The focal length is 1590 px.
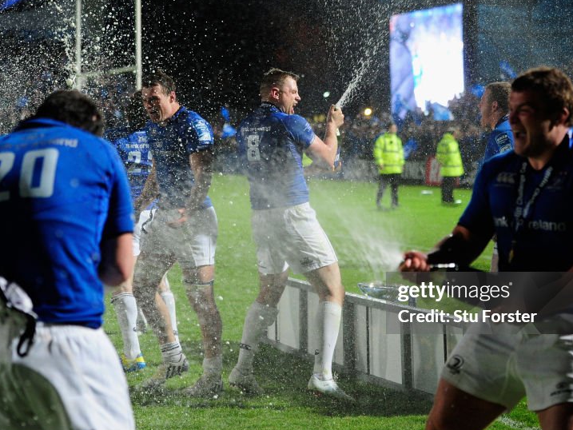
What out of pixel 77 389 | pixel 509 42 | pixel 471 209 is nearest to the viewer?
pixel 77 389

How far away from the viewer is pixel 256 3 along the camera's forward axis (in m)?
61.9

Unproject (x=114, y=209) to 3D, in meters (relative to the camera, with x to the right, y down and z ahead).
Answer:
(-0.53, -0.02, 4.87)

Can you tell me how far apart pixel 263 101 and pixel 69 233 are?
23.8 feet

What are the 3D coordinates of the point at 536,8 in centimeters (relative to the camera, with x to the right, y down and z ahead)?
(794, -656, 5046)

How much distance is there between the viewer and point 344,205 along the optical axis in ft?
147

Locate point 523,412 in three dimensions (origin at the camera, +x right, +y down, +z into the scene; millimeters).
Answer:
(1556, 1292, 10421)

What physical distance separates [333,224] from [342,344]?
78.1 feet

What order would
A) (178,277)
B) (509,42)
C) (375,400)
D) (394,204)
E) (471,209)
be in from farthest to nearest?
(509,42)
(394,204)
(178,277)
(375,400)
(471,209)

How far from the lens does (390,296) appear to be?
45.0 feet

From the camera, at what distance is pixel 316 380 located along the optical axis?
11.0 meters

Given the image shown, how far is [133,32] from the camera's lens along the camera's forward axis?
41575 mm

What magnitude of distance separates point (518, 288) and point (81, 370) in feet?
5.50

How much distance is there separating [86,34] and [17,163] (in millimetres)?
21773

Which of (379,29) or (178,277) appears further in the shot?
(379,29)

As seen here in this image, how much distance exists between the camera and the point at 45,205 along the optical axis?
14.6ft

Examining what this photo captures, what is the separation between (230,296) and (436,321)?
28.7 feet

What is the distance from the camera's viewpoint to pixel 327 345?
11.1 meters

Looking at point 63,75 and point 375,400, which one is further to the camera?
point 63,75

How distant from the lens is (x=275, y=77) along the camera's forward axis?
11.5 meters

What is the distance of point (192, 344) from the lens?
46.6 feet

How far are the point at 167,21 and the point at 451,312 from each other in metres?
48.6

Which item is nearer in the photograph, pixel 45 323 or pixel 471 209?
pixel 45 323
